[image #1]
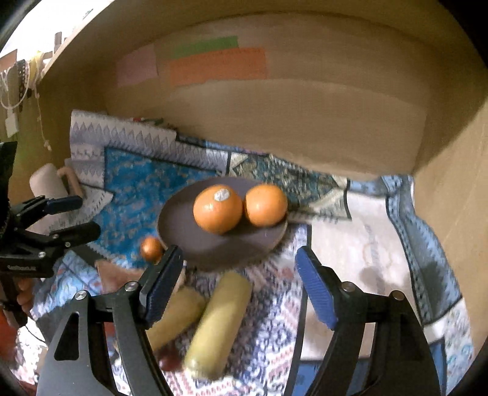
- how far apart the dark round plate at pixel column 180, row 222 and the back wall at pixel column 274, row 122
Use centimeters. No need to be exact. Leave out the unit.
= 24
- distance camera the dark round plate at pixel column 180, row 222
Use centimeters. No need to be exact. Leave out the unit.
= 28
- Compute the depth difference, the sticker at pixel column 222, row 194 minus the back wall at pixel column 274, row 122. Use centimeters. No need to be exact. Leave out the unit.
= -8
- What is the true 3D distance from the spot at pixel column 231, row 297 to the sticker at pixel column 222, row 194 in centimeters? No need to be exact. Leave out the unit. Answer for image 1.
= 13
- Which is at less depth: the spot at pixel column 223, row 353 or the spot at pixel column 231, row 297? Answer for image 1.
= spot at pixel column 223, row 353
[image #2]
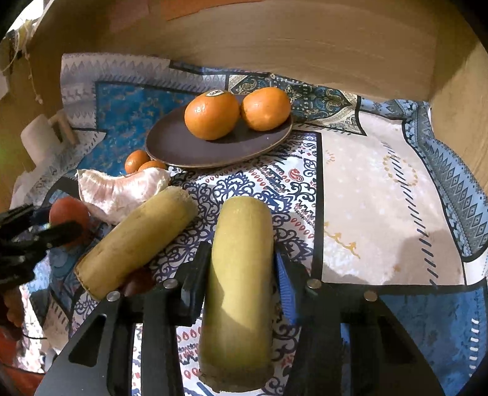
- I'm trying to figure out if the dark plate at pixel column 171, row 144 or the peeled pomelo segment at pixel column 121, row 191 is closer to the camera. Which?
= peeled pomelo segment
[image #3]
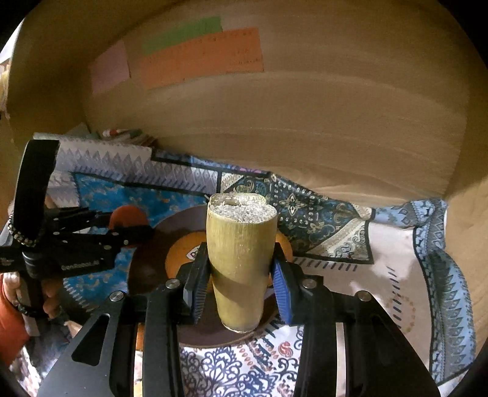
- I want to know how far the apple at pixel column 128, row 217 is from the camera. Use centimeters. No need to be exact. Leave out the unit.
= 18
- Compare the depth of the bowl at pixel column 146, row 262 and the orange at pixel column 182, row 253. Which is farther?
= bowl
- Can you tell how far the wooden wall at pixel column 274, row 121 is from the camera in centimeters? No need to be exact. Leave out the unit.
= 23
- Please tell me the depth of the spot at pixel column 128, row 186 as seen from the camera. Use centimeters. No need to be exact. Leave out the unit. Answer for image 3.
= 26
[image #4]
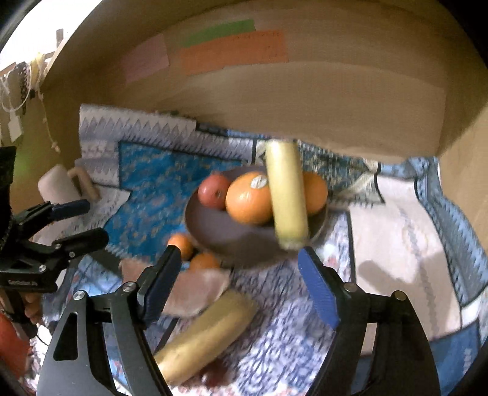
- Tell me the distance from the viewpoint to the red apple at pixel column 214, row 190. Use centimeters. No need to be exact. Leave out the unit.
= 25
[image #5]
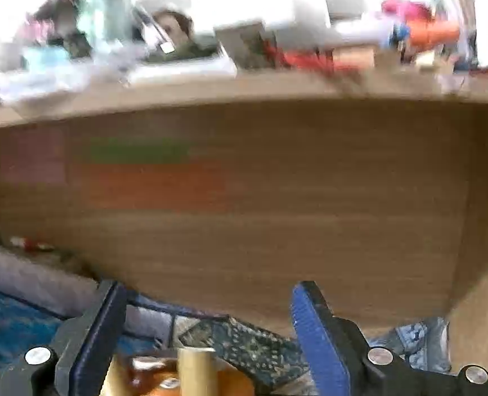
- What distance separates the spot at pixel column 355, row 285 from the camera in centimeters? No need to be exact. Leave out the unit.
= 43
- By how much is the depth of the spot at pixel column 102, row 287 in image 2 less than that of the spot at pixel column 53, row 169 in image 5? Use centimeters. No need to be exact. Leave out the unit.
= 37
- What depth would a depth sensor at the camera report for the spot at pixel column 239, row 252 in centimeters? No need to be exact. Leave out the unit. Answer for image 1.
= 23
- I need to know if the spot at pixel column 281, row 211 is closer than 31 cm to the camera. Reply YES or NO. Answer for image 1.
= YES
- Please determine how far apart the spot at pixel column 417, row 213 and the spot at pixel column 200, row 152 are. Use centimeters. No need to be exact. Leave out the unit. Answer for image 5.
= 28
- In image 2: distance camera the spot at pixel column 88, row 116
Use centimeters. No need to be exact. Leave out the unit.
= 28
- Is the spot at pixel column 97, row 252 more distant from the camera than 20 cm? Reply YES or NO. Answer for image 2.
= NO
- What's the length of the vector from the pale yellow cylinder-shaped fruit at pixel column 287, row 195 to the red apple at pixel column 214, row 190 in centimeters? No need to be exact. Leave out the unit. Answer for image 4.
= 10
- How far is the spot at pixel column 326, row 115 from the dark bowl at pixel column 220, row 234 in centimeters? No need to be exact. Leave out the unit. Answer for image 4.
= 27
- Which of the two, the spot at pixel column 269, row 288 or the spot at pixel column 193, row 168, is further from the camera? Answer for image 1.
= spot at pixel column 193, row 168
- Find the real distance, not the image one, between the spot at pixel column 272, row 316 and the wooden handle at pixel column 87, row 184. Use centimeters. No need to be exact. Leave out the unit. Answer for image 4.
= 42
